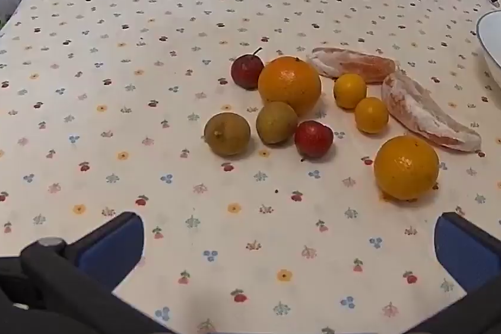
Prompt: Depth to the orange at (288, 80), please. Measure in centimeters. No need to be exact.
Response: That's 29 cm.

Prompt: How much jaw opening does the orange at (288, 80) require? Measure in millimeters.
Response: Approximately 43 mm.

